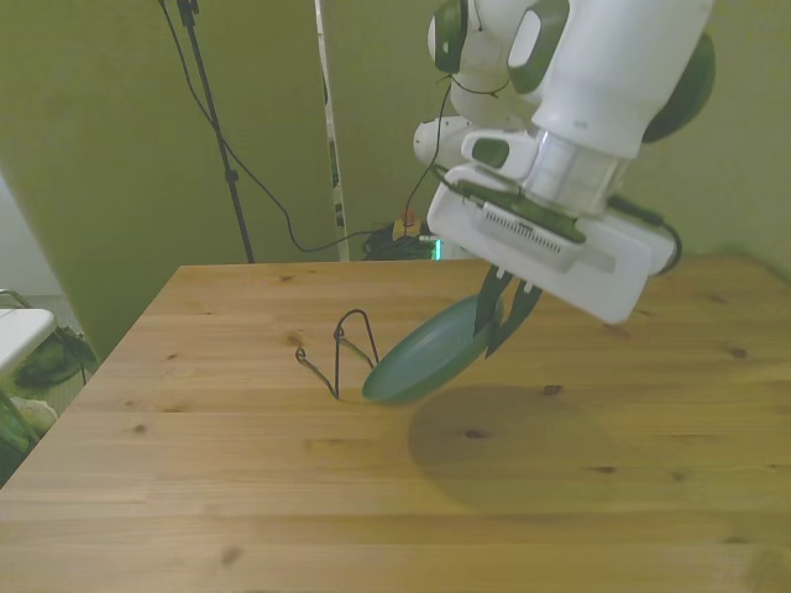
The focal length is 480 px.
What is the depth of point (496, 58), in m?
0.747
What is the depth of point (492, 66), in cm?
76.2
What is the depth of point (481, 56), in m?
0.745
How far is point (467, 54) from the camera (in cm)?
74.5
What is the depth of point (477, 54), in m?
0.744
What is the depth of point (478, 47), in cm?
73.4
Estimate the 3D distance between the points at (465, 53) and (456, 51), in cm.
1.4
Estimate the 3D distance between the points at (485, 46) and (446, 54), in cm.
5.9
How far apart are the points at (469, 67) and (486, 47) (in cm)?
4.5
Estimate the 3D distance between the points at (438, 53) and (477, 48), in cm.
6.2
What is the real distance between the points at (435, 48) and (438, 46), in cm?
1.1
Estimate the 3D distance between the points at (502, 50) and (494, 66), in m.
0.030
